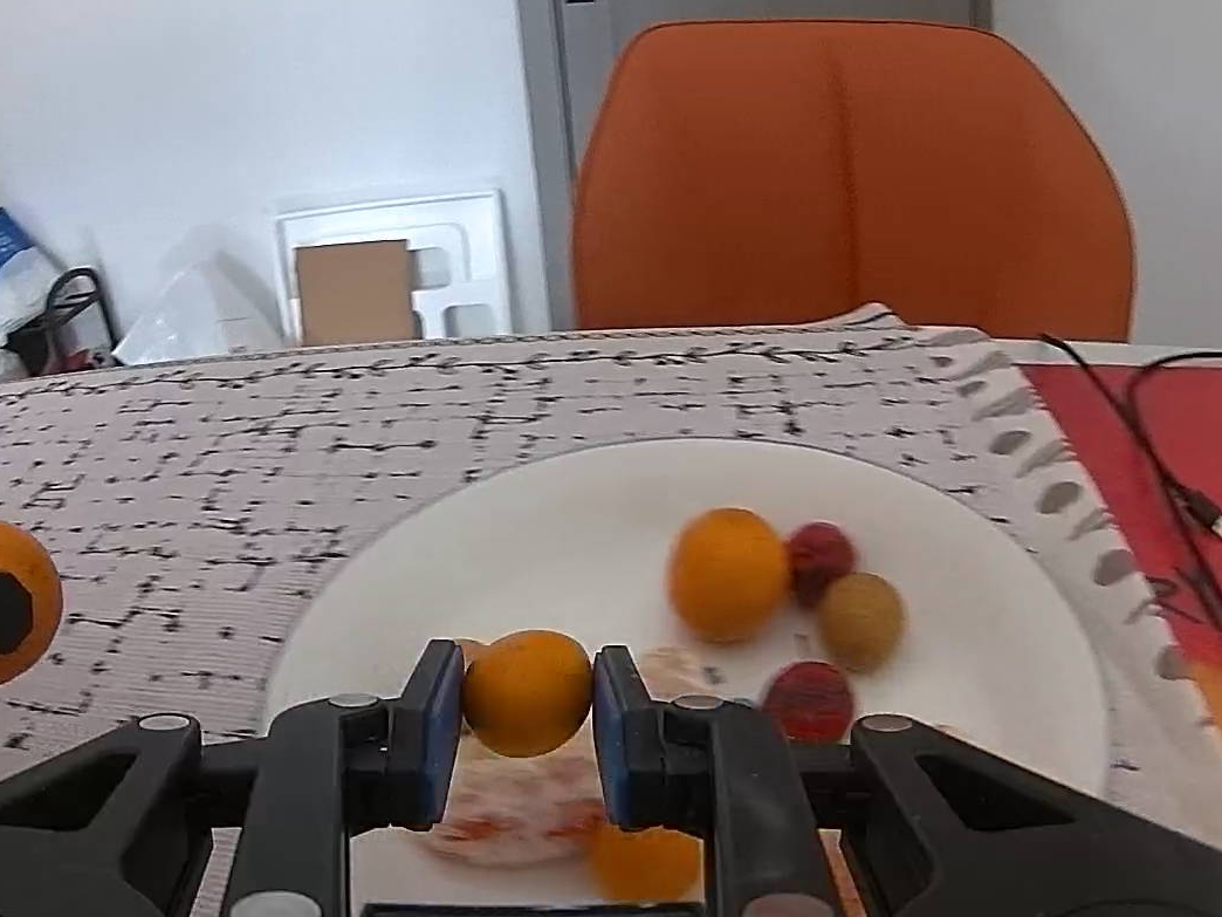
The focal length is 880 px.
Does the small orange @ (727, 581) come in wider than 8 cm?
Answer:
no
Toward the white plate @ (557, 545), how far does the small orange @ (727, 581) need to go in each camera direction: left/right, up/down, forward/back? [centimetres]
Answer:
4.6 to the left; 0.6 up; 3.9 forward
